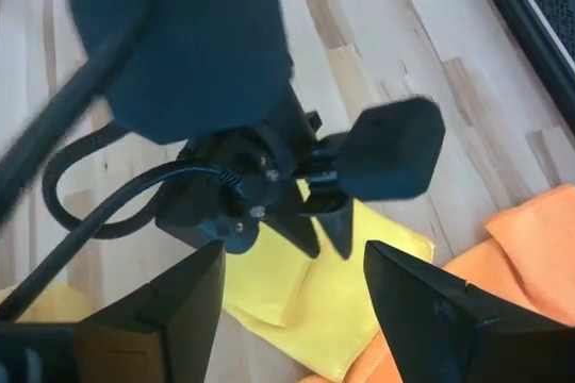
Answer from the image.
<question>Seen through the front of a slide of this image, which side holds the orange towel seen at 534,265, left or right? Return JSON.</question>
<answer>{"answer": "right"}</answer>
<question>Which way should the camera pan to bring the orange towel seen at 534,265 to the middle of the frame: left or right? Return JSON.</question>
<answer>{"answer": "right"}</answer>
